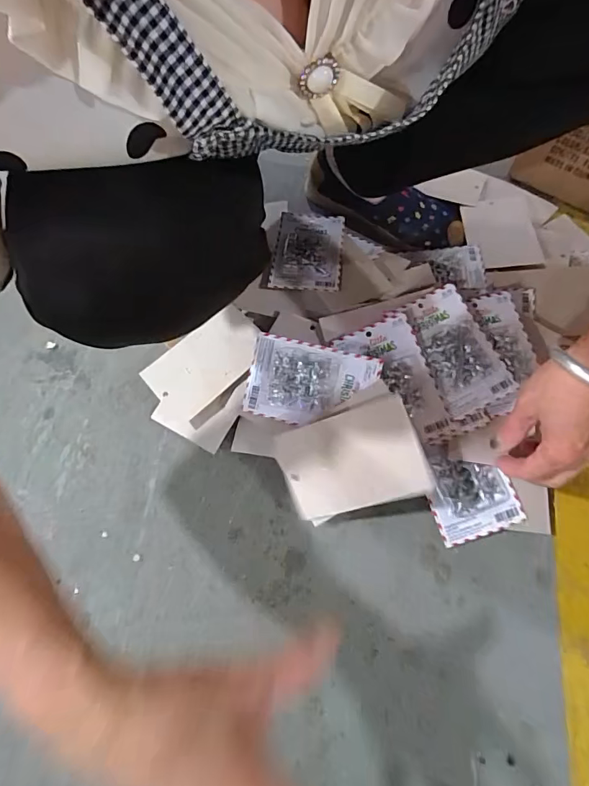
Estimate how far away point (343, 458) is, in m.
0.387
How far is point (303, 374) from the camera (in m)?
0.418
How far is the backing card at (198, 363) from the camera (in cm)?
46.8
